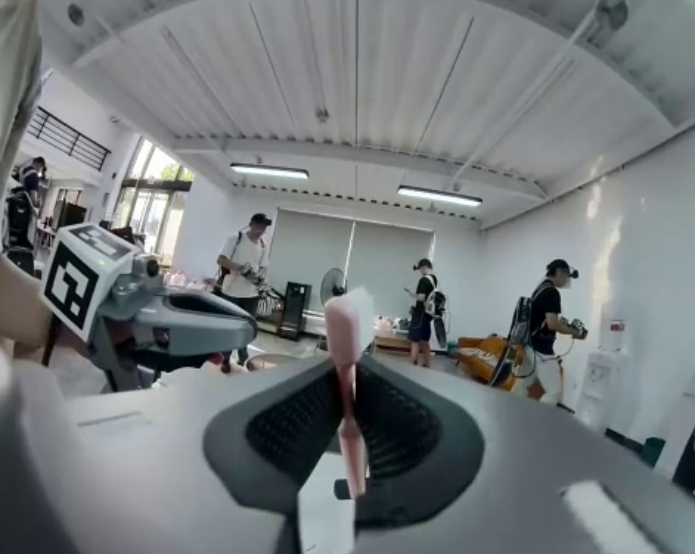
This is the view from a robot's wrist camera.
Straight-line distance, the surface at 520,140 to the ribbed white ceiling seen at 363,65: 5.4 feet.
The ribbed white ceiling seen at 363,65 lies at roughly 3.9 feet from the camera.
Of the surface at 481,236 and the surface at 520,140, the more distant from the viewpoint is the surface at 481,236.
